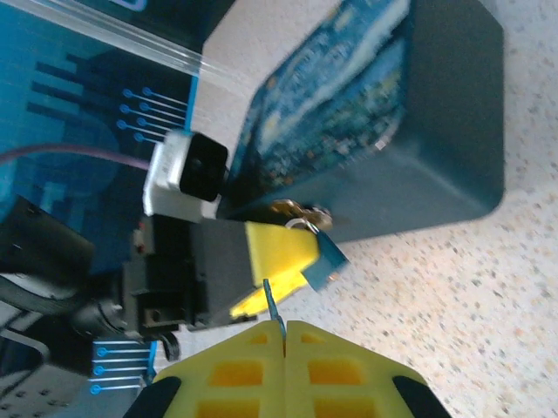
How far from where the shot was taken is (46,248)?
8.01 inches

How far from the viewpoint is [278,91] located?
23.5 cm

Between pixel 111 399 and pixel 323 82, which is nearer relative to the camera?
pixel 323 82

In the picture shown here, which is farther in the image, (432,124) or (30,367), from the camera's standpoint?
(30,367)

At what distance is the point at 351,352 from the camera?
0.07m

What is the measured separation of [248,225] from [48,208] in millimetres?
655

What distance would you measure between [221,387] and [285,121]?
169 mm

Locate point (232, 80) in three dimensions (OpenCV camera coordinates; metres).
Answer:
(-0.080, -0.222, 0.571)

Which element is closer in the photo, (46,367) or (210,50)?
(46,367)

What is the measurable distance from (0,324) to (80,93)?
63.9 cm

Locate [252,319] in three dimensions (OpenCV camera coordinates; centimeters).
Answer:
(-2.0, 7.6, 24.4)

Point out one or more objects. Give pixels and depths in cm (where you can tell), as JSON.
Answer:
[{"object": "key", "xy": [272, 301]}, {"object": "night-sky box", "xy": [410, 104], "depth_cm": 12.3}, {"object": "brass hasp", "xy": [298, 212], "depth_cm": 18.6}, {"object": "small teal-bodied padlock", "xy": [330, 258], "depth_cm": 18.2}]

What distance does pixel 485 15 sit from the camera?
0.18 metres

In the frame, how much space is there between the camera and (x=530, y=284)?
0.533 ft

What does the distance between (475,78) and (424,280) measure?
4.63 inches

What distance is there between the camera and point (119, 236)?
732 millimetres

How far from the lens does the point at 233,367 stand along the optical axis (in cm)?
7.2

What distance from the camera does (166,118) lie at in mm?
804
